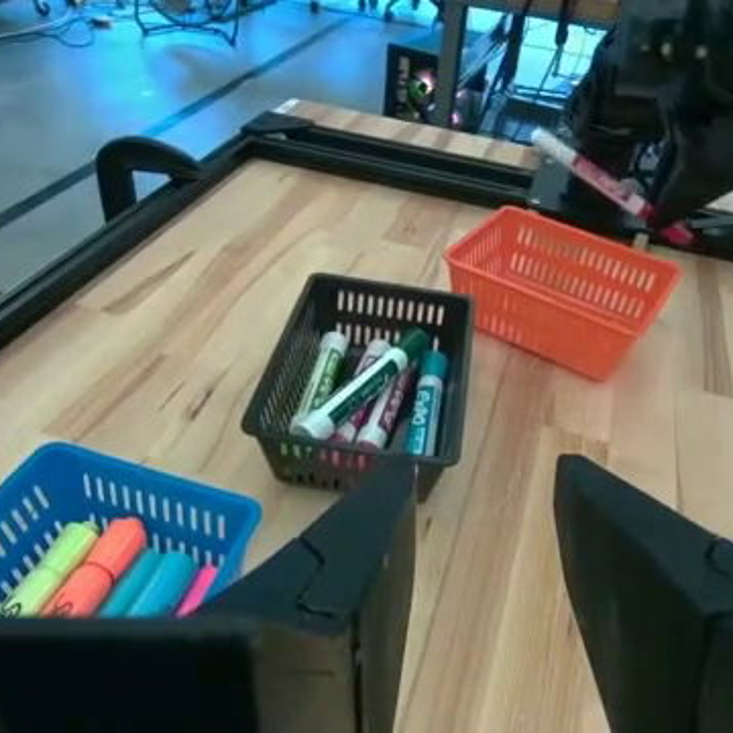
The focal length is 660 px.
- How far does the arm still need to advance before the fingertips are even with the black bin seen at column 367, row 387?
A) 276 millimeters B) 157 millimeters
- A) 276 millimeters
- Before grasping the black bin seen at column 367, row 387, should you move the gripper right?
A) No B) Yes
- A) No
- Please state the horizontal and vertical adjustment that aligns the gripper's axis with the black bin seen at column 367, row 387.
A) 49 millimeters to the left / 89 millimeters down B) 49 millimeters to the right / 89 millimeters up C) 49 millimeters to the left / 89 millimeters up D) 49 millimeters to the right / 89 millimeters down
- A) 49 millimeters to the left / 89 millimeters down
